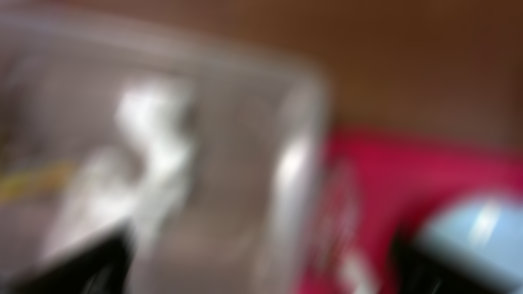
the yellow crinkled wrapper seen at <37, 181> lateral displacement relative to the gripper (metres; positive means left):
+0.221
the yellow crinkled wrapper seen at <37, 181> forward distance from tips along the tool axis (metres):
0.146
